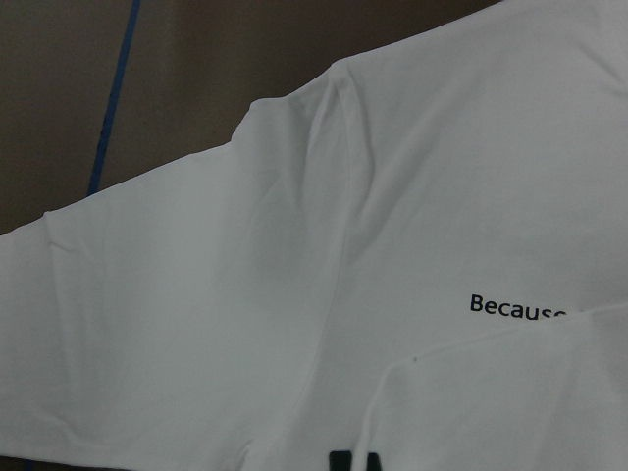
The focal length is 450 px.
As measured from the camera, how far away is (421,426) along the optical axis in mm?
230

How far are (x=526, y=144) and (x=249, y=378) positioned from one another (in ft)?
0.68

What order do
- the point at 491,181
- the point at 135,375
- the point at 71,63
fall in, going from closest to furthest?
the point at 491,181 → the point at 135,375 → the point at 71,63

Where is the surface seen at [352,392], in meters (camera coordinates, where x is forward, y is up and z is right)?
(0.247, -0.086, 0.020)

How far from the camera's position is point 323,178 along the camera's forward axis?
0.29m

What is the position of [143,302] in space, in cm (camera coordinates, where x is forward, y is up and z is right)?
(31.4, -4.7, -11.9)

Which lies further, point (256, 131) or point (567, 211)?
point (256, 131)

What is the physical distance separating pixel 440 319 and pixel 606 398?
0.08 metres

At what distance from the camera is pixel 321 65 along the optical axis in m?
0.31

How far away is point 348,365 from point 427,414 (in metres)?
0.05

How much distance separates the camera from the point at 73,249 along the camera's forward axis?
0.35m

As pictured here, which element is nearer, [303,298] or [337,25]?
[303,298]

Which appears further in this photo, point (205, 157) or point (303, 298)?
point (205, 157)

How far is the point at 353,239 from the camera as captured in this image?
27.0cm

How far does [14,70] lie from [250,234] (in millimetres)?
319

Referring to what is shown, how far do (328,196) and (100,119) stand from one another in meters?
0.22

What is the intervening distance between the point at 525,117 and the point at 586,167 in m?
0.04

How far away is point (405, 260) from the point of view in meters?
0.26

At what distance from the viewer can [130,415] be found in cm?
29.6

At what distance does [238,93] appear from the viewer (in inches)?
12.86

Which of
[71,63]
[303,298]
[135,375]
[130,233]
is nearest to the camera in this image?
[303,298]

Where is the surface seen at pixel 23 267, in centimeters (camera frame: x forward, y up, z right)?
(36.3, -2.7, -23.4)

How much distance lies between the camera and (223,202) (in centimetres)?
30.9
